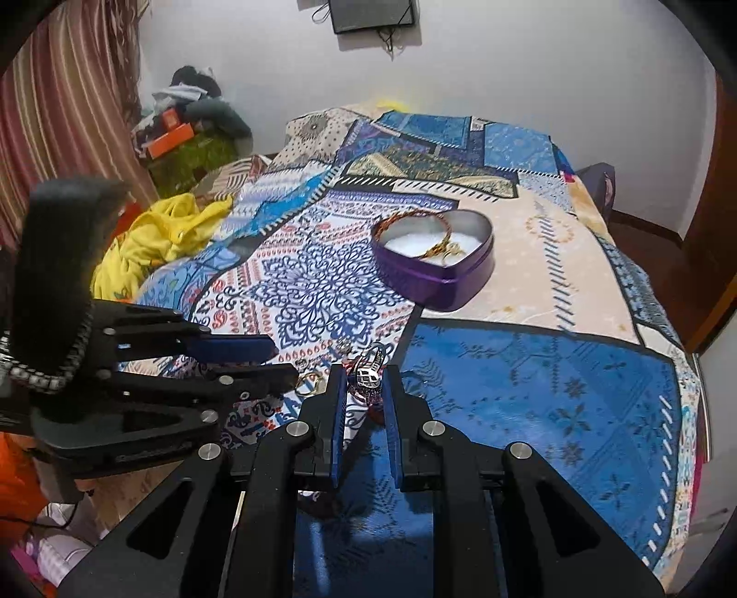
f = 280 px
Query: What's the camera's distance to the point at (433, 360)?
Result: 16.0 cm
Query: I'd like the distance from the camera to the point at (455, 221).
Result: 22.5 cm
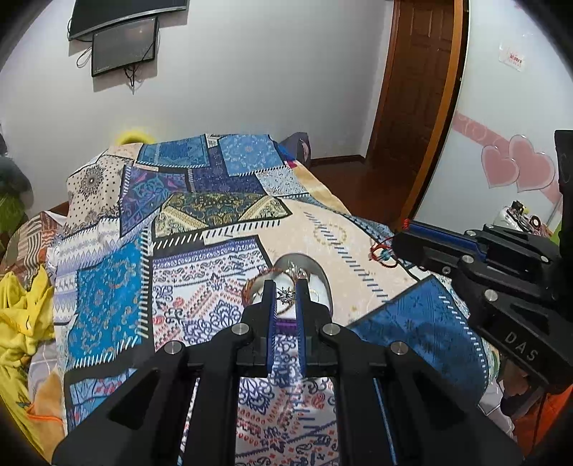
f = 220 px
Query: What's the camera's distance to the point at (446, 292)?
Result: 24.8 cm
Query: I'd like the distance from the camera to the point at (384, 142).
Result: 182.2 cm
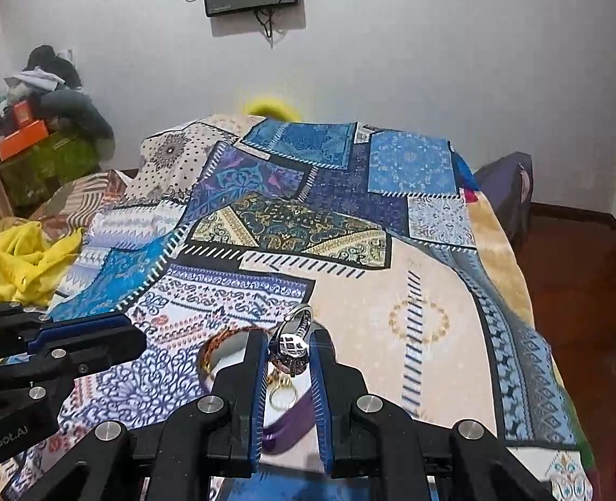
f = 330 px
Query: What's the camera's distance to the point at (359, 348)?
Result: 25.4 cm
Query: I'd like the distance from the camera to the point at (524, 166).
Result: 114.1 cm
